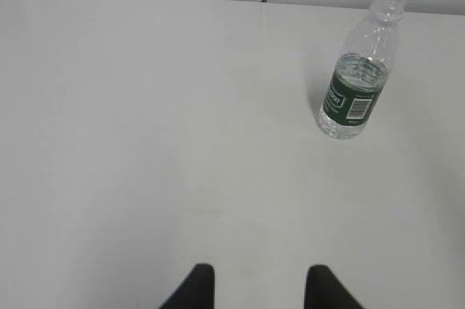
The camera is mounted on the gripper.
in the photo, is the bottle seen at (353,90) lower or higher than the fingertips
higher
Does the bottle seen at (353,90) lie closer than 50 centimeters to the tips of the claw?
yes
